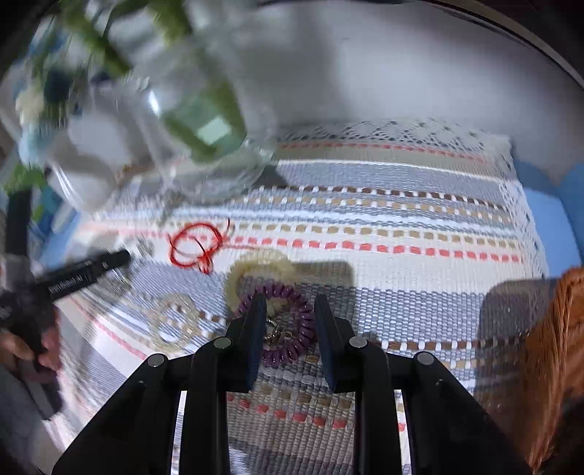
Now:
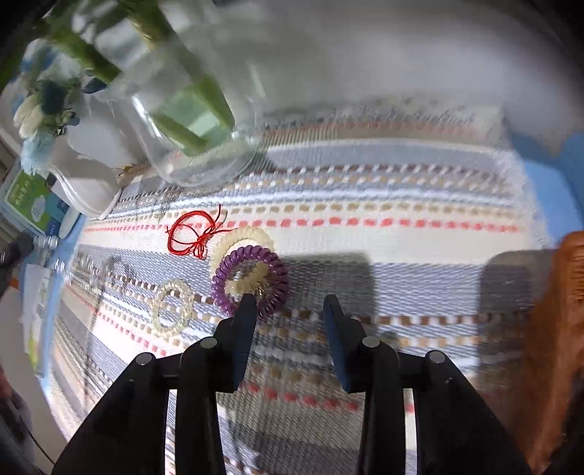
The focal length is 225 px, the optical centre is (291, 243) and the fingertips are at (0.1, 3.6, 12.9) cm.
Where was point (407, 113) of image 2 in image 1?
[421, 137]
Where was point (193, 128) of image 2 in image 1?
[203, 133]
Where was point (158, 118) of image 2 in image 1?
[168, 120]
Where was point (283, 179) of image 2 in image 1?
[294, 197]
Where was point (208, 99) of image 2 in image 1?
[221, 105]
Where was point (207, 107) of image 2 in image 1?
[219, 113]
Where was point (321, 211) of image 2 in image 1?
[334, 234]
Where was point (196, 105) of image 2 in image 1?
[207, 108]
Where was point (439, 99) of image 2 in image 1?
[451, 126]
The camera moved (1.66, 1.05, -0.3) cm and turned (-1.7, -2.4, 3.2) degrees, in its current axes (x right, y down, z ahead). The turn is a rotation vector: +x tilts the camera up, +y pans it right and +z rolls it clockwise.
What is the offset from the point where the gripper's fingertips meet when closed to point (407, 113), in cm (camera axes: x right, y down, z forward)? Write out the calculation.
Same point in image 1: (421, 137)
Lens distortion: large, but it mostly cancels out here
Corrected for the turn = (421, 137) rotated by (1.7, 2.4, -3.2) degrees = (429, 118)
Disparity in x = 429 − 407 = 22 px
Pixels from centre = 429 − 291 = 138 px
Depth = (focal length × move right − pixels from centre × move ahead) / disparity = (225 × 1.66 − 138 × (-0.3)) / 22 = (373.5 − (-41.4)) / 22 = 414.9 / 22 = 18.9 cm
Right of the camera ≈ 12.6 cm
Down from the camera ≈ -14.1 cm
Offset = (right, down, depth) − fingertips = (12.6, -14.1, 18.9) − (0.1, 3.6, 12.9) = (12.5, -17.7, 6.0) cm
Would closing now pinch that exact spot? no
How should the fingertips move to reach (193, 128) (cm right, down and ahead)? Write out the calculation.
Same point in image 1: (203, 133)
Lens distortion: too large to triangulate
Estimated depth ≈ 17.3 cm
Right of the camera ≈ -8.9 cm
Down from the camera ≈ -10.6 cm
Offset = (right, down, depth) − fingertips = (-8.9, -10.6, 17.3) − (0.1, 3.6, 12.9) = (-9.0, -14.2, 4.4) cm
Would closing now pinch that exact spot? no
